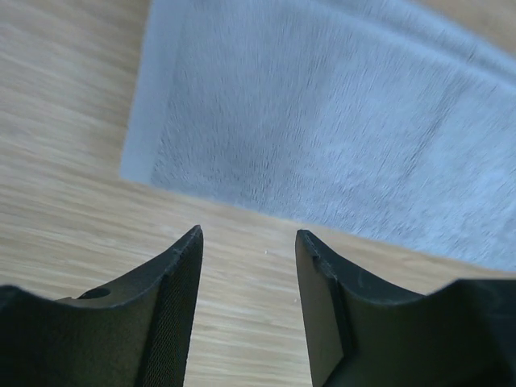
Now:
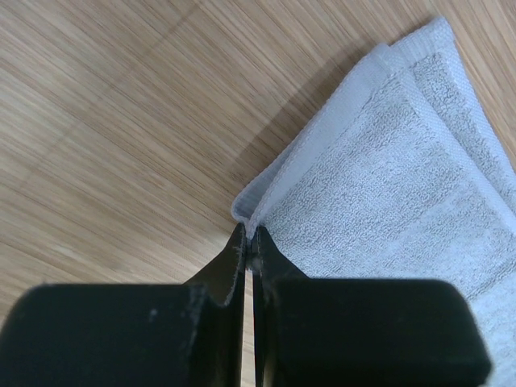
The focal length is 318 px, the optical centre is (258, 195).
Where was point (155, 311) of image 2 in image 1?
on the gripper
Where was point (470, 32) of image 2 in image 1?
out of view
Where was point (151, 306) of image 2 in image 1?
on the gripper
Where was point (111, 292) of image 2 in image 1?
on the gripper
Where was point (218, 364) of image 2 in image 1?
on the gripper
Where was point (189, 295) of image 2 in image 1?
on the gripper
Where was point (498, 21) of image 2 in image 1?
out of view
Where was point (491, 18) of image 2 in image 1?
out of view
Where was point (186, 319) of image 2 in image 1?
on the gripper
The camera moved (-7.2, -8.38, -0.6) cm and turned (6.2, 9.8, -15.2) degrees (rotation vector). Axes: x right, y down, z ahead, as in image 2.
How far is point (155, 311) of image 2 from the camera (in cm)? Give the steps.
Same point in image 1: it moves with the camera, so can't triangulate
Depth ≈ 3.2 cm
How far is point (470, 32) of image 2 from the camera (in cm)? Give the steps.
Same point in image 1: out of view, so can't triangulate
Depth ≈ 13.9 cm
